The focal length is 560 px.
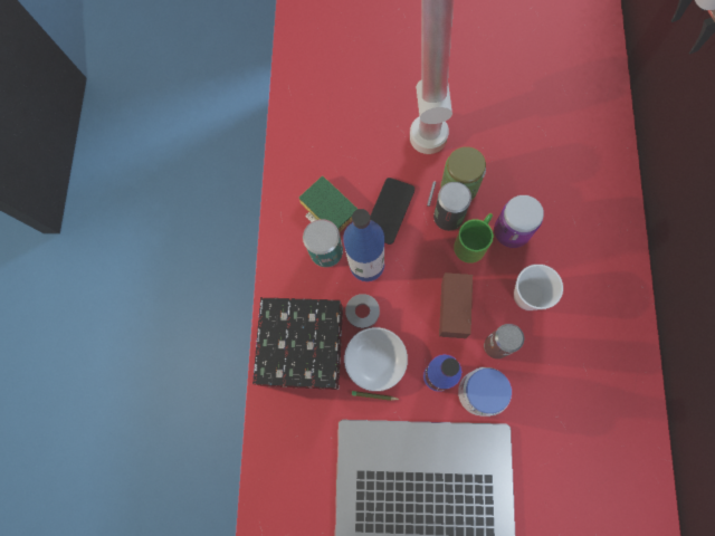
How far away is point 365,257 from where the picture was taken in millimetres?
1021

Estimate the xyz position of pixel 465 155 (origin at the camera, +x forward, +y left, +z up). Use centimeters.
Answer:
(113.2, -21.9, 22.8)

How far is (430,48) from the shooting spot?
934 millimetres

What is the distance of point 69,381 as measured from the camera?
1.968 m

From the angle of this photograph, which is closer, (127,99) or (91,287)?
(91,287)

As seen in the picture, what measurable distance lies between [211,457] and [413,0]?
5.016ft

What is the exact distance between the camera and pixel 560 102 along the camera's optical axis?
1.289m

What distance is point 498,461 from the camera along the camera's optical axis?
1084 mm

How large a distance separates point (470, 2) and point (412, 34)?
0.548 feet

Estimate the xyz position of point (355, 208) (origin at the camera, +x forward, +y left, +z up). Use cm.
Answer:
(121.4, 0.4, 13.0)

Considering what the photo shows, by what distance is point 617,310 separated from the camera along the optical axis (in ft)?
3.802

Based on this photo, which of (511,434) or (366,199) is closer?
(511,434)

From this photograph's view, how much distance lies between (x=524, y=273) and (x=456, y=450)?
376 millimetres

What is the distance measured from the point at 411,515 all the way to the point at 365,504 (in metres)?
0.090

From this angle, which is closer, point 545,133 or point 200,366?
point 545,133

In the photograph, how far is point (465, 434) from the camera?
1100mm

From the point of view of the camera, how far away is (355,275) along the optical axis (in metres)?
1.179

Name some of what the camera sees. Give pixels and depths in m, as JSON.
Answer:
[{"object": "bottle", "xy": [442, 373], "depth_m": 0.934}, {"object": "box", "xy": [298, 343], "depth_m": 1.094}, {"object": "bowl", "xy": [375, 359], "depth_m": 1.155}, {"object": "laptop", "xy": [423, 479], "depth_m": 1.082}]
